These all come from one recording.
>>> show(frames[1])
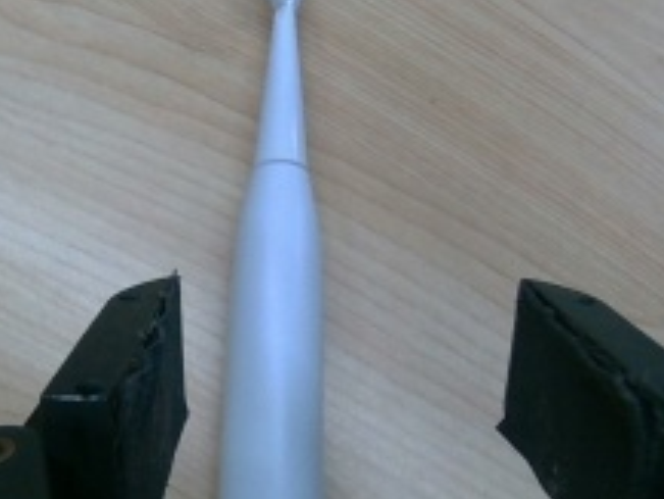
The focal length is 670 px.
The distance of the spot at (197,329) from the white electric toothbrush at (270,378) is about 30 mm.
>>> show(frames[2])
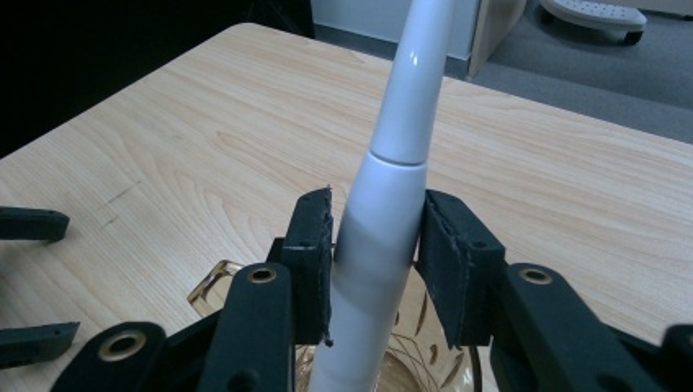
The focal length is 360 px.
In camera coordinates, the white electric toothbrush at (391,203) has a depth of 87 mm.
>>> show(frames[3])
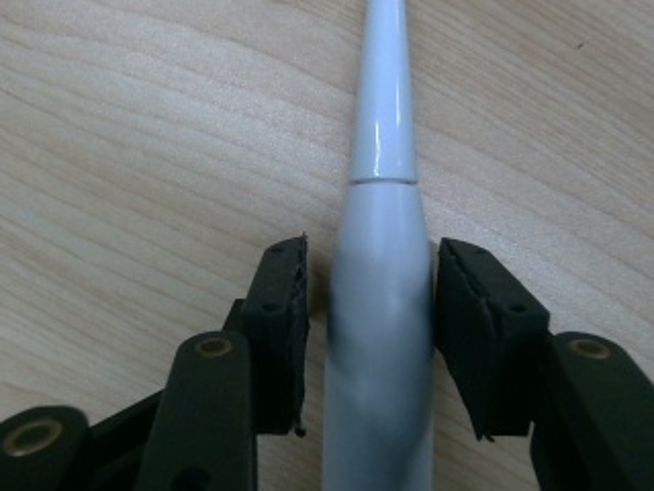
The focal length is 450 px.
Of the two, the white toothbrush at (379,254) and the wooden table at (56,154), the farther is the wooden table.
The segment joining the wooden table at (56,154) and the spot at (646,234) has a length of 154 mm.
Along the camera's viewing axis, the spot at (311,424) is 114 mm out.
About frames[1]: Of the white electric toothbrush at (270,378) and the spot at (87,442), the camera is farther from the white electric toothbrush at (270,378).
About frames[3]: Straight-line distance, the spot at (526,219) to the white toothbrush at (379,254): 50 mm.
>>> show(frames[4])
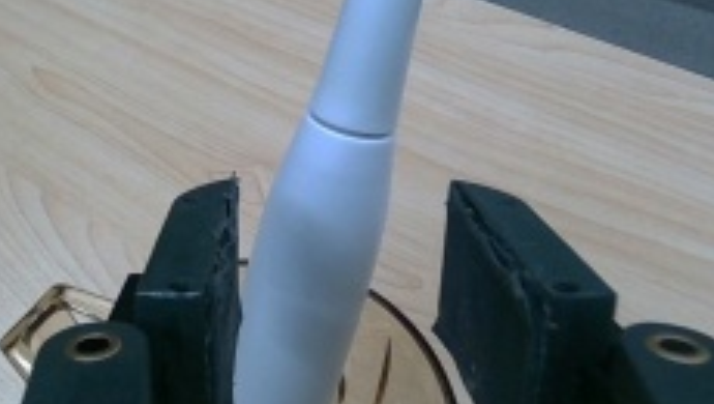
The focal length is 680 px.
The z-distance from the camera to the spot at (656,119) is 331 mm.
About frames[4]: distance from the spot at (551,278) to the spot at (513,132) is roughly 254 mm
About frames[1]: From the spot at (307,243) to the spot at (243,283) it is 20 mm.
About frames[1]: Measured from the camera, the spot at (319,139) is 209 mm away.
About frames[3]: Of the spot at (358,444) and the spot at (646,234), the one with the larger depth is the spot at (646,234).
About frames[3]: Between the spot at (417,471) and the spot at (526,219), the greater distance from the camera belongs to the spot at (526,219).
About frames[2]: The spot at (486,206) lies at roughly 255 mm from the camera.
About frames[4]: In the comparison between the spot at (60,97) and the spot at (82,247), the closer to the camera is the spot at (82,247).
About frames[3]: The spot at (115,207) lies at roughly 116 mm from the camera.
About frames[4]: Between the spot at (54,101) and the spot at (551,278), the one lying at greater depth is the spot at (54,101).
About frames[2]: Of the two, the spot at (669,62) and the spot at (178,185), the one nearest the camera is the spot at (178,185).
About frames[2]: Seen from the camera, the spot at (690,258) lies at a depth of 216 mm.
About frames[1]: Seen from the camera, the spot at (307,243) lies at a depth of 177 mm.
